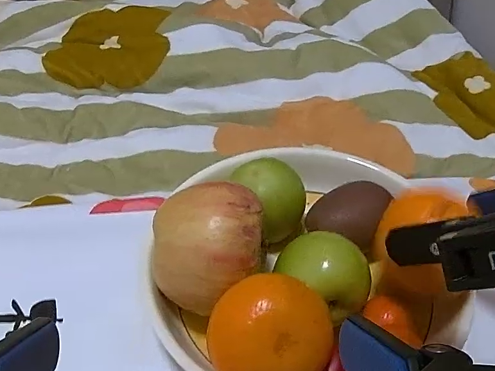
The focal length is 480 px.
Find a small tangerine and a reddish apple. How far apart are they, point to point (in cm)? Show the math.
Small tangerine: at (395, 317), depth ≈ 22.7 cm
Reddish apple: at (205, 251), depth ≈ 23.3 cm
Difference across the image ≈ 10.3 cm
Depth difference = 23.3 - 22.7 = 0.6 cm
Total distance = √(difference across the image² + depth difference²) = √(10.3² + 0.6²) = 10.3 cm
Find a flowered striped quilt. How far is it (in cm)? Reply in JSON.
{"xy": [110, 103], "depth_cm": 77.7}
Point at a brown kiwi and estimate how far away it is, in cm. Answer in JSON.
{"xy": [346, 209], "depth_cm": 28.8}
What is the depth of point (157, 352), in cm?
26.9
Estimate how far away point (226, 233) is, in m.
0.234
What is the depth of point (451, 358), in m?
0.091
